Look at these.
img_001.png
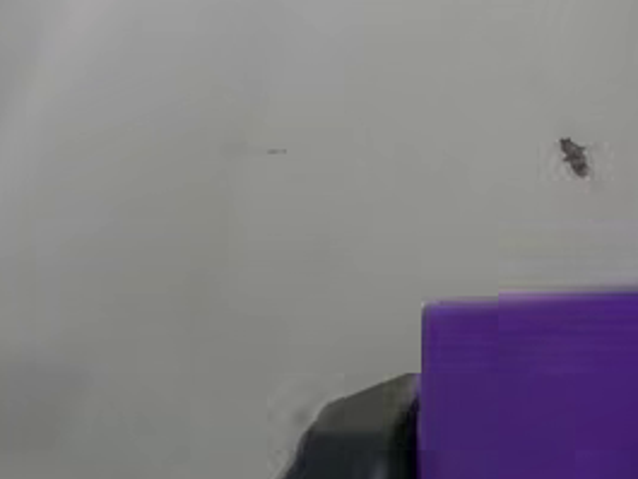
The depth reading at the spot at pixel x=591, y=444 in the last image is 7.1 cm.
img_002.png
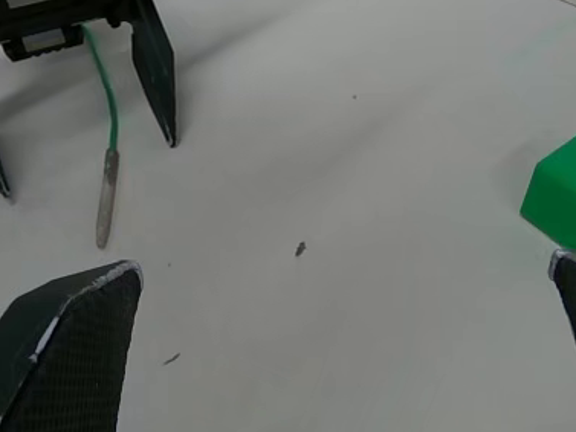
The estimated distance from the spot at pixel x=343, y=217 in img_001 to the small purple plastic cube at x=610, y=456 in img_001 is 6.5 cm.
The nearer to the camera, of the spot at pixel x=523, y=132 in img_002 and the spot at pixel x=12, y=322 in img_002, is the spot at pixel x=12, y=322 in img_002.
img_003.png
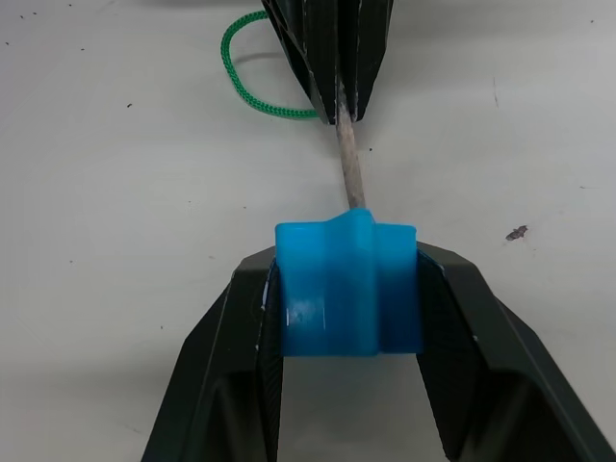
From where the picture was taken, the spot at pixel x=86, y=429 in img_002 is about 7.7 cm away.
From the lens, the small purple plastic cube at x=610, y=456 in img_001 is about 7.0 cm away.
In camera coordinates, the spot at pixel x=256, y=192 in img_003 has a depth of 10.9 cm.
